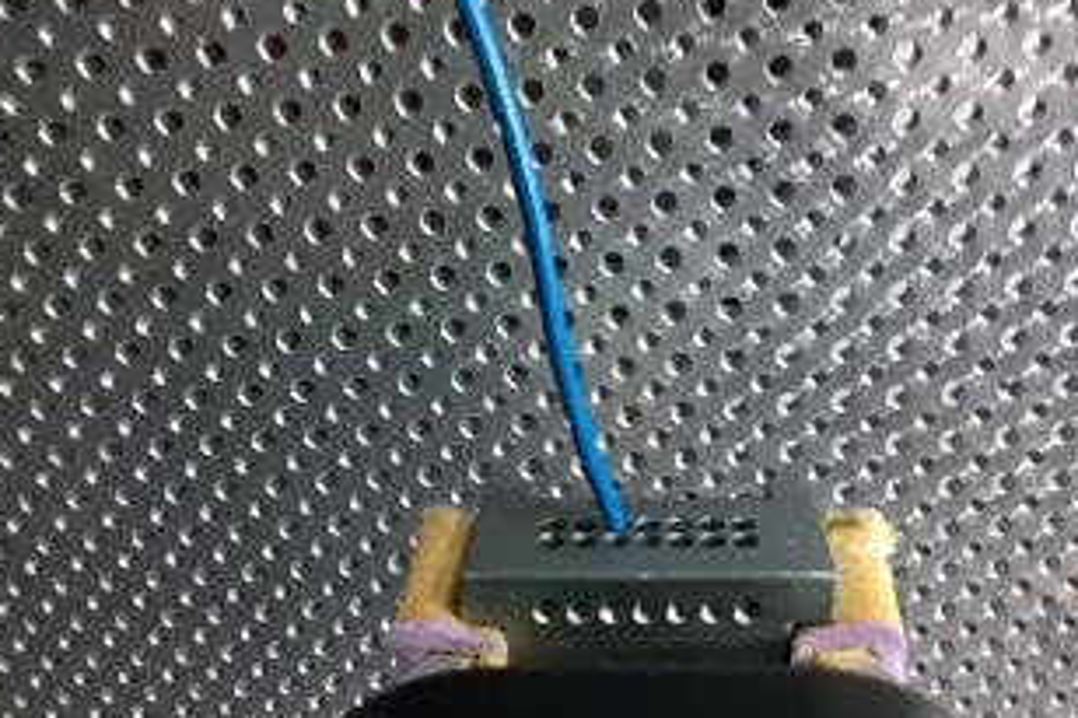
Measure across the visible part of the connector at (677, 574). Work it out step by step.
Real size ~ 4.1 cm
Opposite edges: (453, 574), (834, 574)
Size in pixels = 834 - 453 = 381 px
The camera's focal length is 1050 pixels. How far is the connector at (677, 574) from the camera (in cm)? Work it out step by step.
Distance from the camera = focal length * real size / size in pixels = 1050 * 4.1 / 381 = 11.3 cm
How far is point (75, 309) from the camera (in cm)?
38.0
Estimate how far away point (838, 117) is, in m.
0.347
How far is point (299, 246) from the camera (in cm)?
36.7
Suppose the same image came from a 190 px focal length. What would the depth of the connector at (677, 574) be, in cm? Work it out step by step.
Distance from the camera = focal length * real size / size in pixels = 190 * 4.1 / 381 = 2.0 cm
